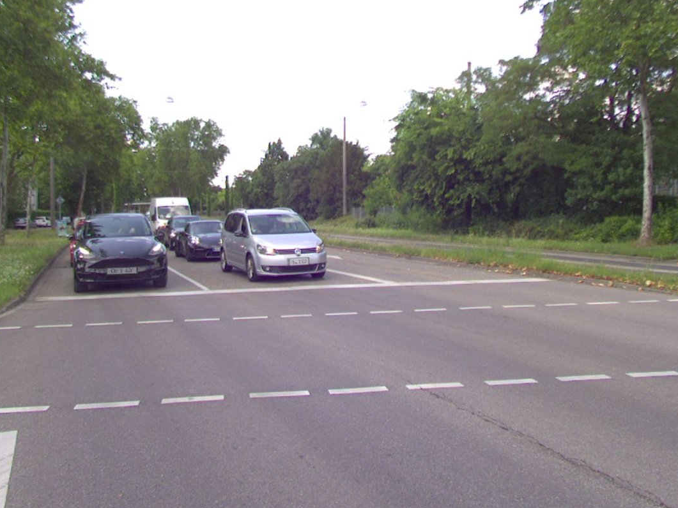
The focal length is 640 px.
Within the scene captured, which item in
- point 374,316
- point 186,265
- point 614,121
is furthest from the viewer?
point 614,121

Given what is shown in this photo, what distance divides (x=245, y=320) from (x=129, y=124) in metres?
37.3

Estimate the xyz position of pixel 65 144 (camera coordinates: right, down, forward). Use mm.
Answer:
(-19426, -7549, 43890)

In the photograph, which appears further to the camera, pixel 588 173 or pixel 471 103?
pixel 471 103

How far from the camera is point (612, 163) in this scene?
94.3ft

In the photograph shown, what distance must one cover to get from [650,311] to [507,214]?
30.5m

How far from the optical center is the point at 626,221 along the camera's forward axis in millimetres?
28709

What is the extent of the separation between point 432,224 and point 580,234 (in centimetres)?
1273

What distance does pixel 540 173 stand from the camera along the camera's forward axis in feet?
116

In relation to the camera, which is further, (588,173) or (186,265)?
(588,173)

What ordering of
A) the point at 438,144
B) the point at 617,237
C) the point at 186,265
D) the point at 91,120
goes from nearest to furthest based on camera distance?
1. the point at 186,265
2. the point at 617,237
3. the point at 438,144
4. the point at 91,120

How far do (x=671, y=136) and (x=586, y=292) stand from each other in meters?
25.6

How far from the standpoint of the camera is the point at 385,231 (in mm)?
47388

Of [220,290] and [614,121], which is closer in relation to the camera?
[220,290]

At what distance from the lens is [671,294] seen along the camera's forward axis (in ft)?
37.0

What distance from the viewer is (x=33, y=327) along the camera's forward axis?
349 inches

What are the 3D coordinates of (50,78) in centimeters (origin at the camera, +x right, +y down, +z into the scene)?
(-962, -570, 2049)

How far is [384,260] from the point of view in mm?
20597

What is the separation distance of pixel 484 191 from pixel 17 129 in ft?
81.0

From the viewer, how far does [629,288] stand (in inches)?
480

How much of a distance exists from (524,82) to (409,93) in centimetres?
788

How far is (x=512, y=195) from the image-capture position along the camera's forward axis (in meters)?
39.3

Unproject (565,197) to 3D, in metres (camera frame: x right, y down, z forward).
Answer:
(10.71, -2.63, 30.79)
